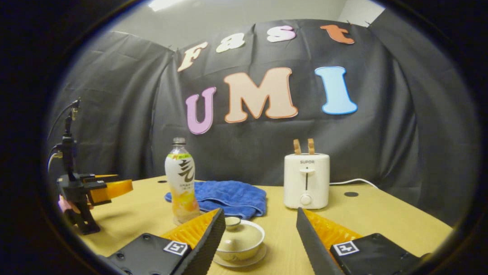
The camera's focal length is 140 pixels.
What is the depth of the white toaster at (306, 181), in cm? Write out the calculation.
Physical span ≈ 12.7 cm
Edges: (283, 181), (329, 181)
Span in pixels = 329 - 283 = 46 px
Depth = focal length · physical span / span in pixels = 140 · 12.7 / 46 = 38.7 cm
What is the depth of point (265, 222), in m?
0.307
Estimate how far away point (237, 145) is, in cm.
79.5
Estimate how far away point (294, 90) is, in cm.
69.0
